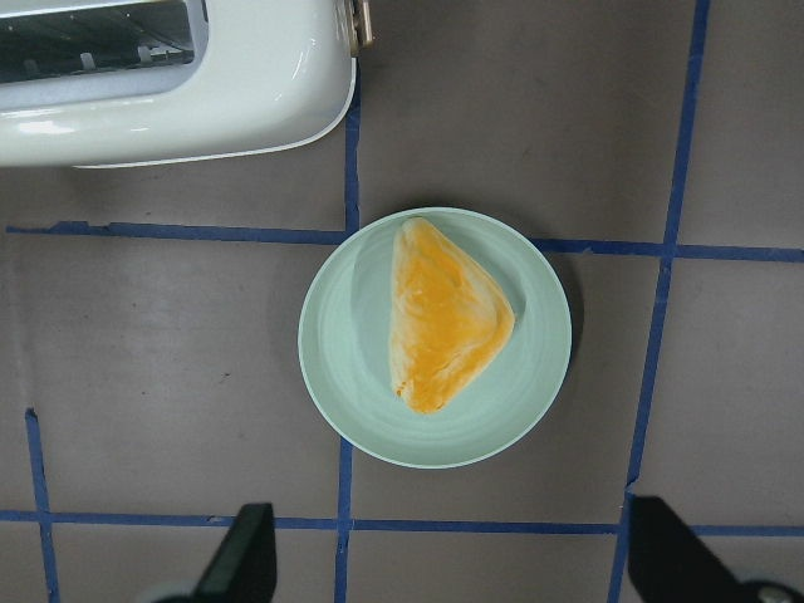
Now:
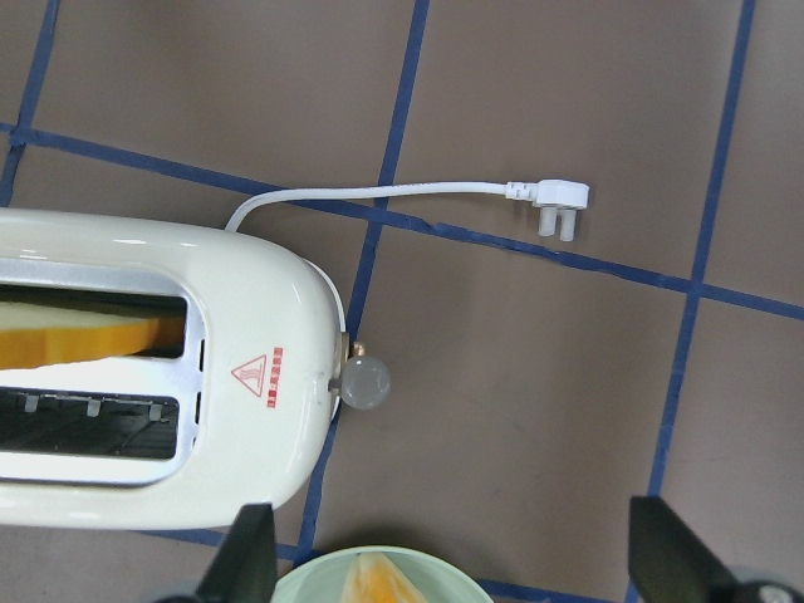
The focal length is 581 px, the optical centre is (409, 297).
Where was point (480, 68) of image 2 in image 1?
out of view
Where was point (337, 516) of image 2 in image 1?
[377, 197]
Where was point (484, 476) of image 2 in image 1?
[512, 138]
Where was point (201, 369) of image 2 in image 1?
out of view
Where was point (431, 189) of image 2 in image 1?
out of view
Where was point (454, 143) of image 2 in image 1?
out of view
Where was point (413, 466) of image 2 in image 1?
[441, 139]
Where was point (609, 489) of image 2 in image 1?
[640, 132]
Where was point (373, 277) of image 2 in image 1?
out of view
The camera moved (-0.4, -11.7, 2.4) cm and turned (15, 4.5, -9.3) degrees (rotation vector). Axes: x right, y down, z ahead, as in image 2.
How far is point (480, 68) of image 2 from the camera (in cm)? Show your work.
Same point in image 1: out of view, so can't triangulate
Estimated depth ≈ 41.3 cm
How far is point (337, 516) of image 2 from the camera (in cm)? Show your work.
Same point in image 1: (377, 197)
Lens distortion: small
With the camera's turn undone = (377, 197) rotated by (-15, -4.5, 9.3) degrees = (336, 342)
Shift in y = 342 − 516 = -174 px
Pixels from centre = 342 − 297 = 45 px
Depth = (focal length × move down − pixels from centre × move ahead) ÷ shift = (581 × (-11.7) − 45 × 2.4) ÷ (-174) = (-6797.7 − 108) ÷ (-174) = -6905.7 ÷ (-174) = 39.7 cm
